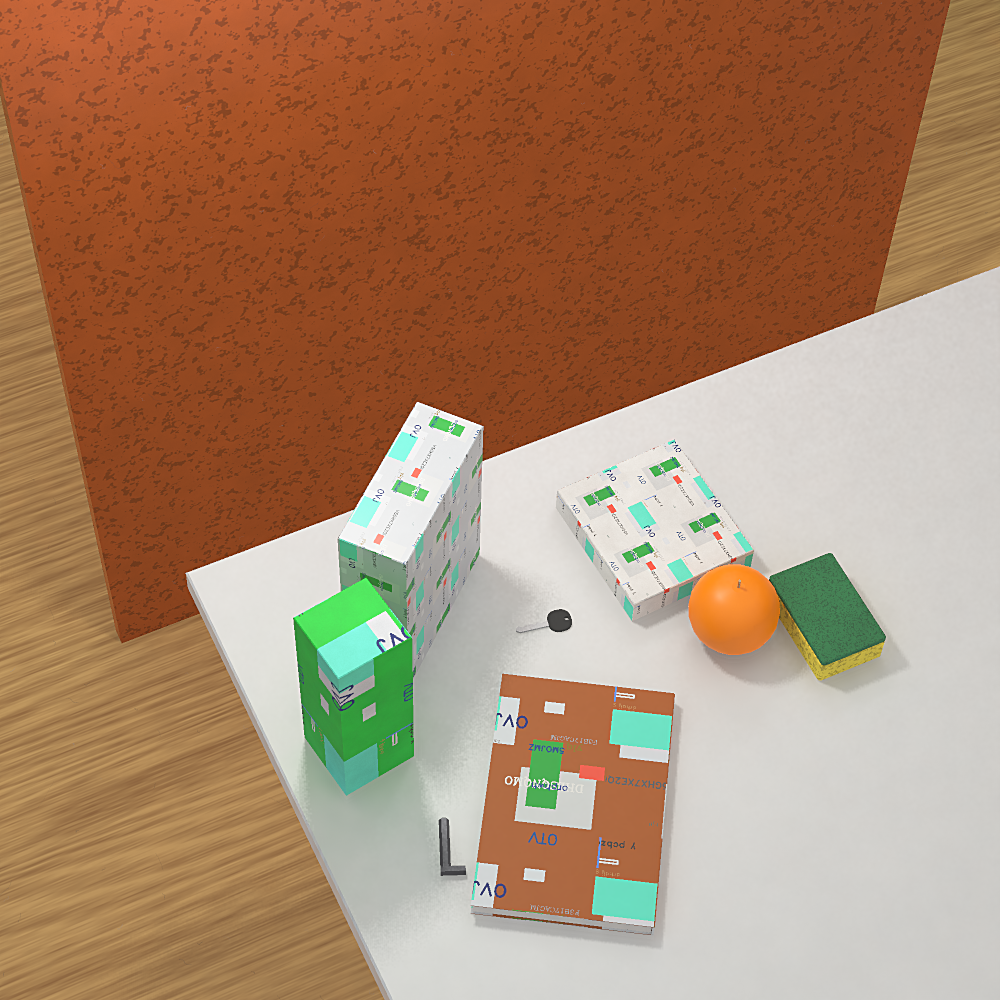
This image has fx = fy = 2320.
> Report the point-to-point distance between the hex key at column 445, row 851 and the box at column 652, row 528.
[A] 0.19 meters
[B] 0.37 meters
B
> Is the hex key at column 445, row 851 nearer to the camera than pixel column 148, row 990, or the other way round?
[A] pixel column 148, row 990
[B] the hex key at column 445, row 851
B
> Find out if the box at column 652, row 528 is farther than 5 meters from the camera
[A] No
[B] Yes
A
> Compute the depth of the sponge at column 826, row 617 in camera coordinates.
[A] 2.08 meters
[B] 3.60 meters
A
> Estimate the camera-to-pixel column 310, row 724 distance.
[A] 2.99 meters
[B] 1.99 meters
B
